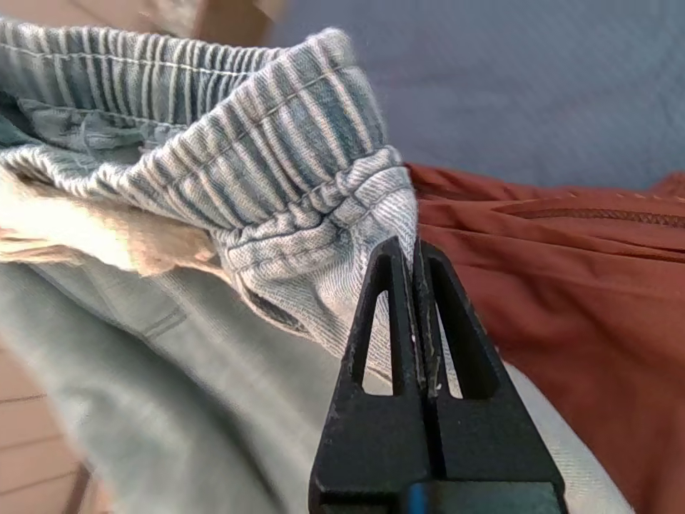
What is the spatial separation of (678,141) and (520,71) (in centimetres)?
11.8

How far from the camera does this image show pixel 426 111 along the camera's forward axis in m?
0.368

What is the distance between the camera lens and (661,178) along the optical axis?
26.9cm

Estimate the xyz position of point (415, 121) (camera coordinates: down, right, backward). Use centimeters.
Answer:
(-11.1, 6.0, -37.3)

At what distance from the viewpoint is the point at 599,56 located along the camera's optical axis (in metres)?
0.302

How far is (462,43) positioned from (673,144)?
6.79 inches

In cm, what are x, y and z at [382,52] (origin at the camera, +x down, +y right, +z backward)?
(-17.8, 3.6, -40.0)

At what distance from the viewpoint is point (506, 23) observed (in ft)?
1.115

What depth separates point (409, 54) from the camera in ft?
1.259

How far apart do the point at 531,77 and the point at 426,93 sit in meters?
0.083

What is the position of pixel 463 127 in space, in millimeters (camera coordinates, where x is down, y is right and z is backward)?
(-100, 93, -349)

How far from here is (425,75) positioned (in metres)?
0.373

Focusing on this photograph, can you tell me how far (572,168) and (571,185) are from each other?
0.038 ft

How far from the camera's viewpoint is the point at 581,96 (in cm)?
30.5

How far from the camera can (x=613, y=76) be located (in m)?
0.295

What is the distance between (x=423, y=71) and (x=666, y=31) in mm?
169

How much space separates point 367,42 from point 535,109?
17.0 cm

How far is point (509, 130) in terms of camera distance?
32.9 centimetres
